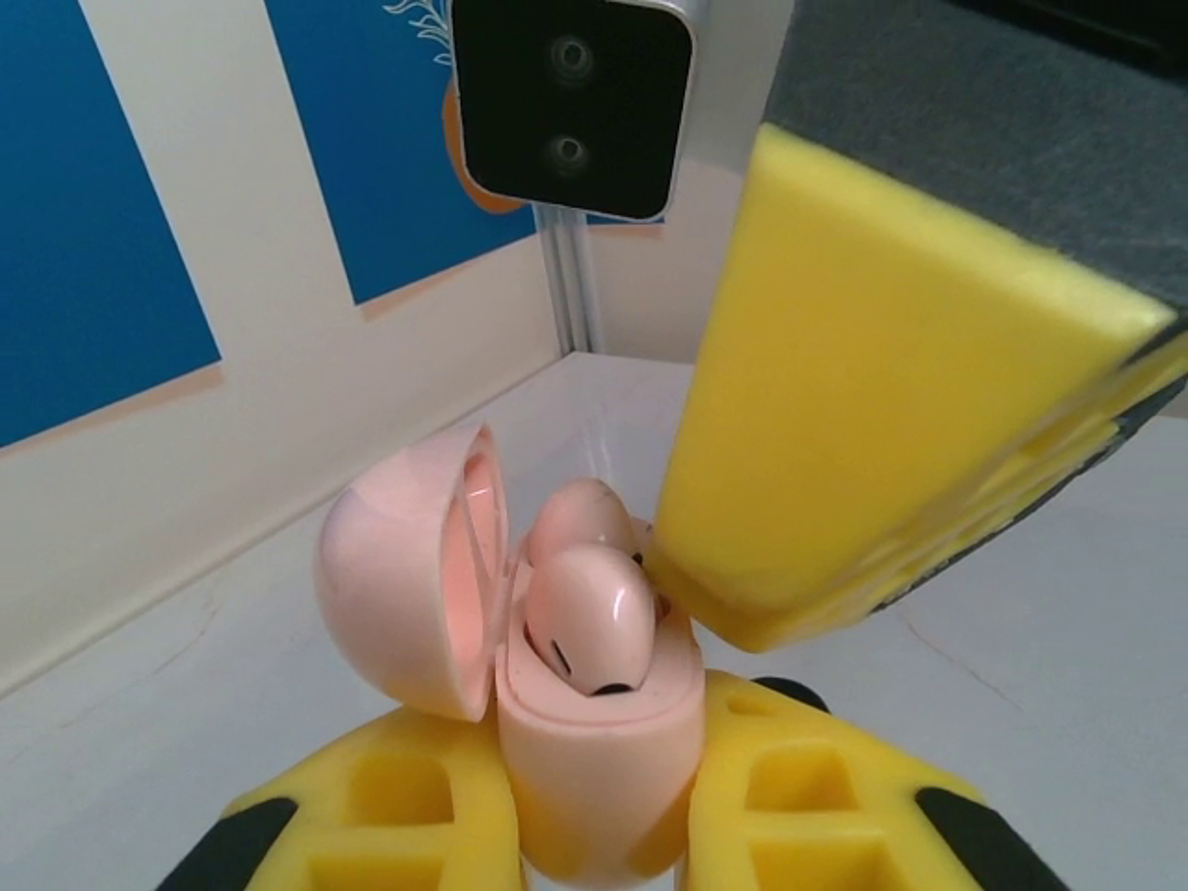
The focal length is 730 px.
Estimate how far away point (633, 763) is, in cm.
6.3
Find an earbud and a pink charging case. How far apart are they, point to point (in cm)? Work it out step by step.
Earbud: at (587, 598), depth ~ 6.9 cm
Pink charging case: at (422, 580), depth ~ 6.4 cm
Offset in the image plane ~ 1.5 cm
Depth offset = 6.9 - 6.4 = 0.5 cm
Straight-line distance = sqrt(offset in the image plane**2 + depth offset**2) = sqrt(1.5**2 + 0.5**2) = 1.6 cm
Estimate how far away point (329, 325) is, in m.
0.61
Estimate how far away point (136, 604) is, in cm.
50.4
